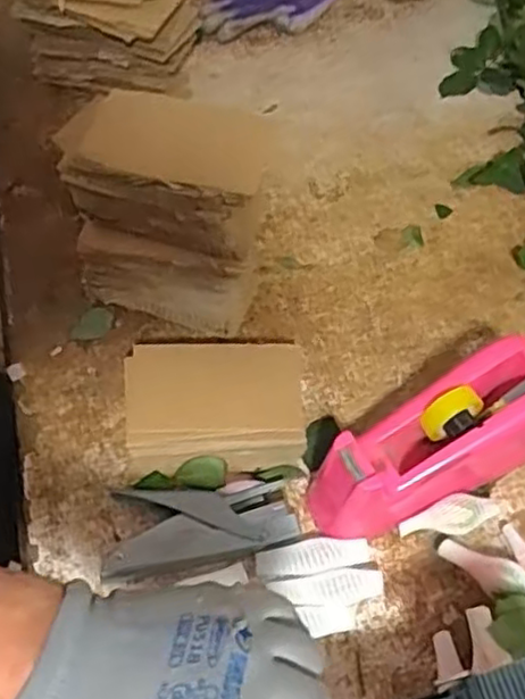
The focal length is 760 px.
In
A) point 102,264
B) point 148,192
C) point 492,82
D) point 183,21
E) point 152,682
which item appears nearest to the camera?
point 152,682

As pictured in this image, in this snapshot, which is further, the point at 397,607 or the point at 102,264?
the point at 102,264

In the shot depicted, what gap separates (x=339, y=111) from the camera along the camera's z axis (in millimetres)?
836

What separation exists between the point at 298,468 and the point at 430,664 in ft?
0.593

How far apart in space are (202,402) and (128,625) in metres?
0.290

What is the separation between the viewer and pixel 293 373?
59.7 centimetres

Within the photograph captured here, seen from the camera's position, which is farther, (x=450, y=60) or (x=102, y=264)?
(x=450, y=60)

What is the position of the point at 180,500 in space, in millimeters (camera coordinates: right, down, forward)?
(-65, 120, 601)

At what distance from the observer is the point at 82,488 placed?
0.622 m

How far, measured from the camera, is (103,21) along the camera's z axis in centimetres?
73.9

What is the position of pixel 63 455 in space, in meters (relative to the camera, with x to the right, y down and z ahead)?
(-0.166, 0.089, 0.639)

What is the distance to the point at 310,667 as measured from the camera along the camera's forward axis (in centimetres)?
33.5

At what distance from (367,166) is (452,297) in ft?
0.600

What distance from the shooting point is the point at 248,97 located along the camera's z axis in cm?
85.2

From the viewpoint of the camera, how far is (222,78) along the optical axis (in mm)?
868

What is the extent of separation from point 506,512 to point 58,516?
0.364 m

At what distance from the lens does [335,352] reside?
69.2 centimetres

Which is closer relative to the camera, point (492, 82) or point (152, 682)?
point (152, 682)

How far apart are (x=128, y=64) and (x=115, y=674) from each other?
0.644 m

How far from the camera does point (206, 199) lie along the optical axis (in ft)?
1.846

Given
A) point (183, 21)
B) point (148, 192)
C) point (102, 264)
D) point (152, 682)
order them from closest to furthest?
point (152, 682) → point (148, 192) → point (102, 264) → point (183, 21)

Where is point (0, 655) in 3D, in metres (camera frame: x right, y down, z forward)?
(-0.105, 0.123, 0.306)

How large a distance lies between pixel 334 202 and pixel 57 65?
1.039 feet
